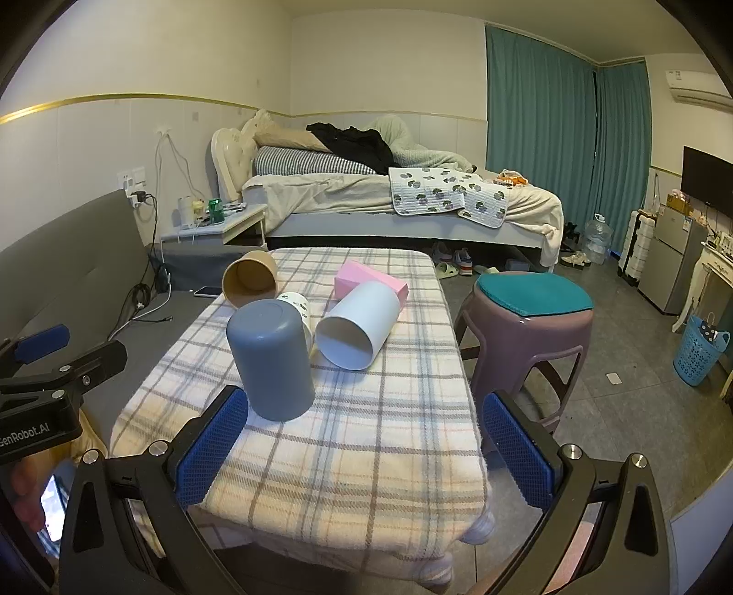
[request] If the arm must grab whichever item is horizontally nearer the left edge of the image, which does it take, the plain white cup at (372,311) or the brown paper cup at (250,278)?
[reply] The brown paper cup
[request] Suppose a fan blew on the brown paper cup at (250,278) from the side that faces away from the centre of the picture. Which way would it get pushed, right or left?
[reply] Right
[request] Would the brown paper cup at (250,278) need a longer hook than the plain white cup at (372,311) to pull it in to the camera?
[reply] Yes
